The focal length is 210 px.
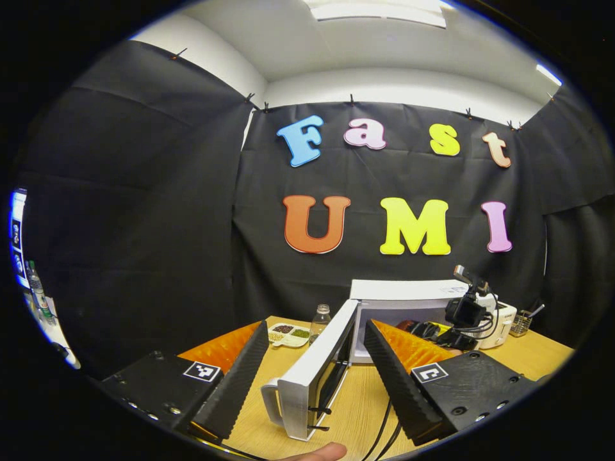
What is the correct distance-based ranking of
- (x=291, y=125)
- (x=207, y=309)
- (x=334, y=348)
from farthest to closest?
(x=291, y=125) > (x=207, y=309) > (x=334, y=348)

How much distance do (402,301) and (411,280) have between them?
1.529 feet

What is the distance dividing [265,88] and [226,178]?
56.78 inches

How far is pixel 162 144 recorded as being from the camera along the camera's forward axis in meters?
0.594

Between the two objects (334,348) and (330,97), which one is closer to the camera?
(334,348)

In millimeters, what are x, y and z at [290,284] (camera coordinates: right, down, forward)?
(-78, 274, 884)

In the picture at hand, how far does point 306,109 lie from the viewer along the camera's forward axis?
3.430 ft

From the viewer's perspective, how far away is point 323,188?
0.950 meters

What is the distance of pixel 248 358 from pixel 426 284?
2.063ft

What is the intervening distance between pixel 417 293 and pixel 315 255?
0.509m

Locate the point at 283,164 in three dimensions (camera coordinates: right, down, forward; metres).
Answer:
(-0.128, -0.383, 1.003)

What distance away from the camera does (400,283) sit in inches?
23.36

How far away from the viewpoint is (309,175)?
3.191 feet

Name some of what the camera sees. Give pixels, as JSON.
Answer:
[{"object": "tabletop", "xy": [357, 404]}]

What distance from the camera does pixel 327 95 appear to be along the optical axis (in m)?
1.177

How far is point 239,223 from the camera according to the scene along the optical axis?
3.112 ft

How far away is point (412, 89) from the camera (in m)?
1.003

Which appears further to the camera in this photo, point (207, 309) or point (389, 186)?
point (389, 186)
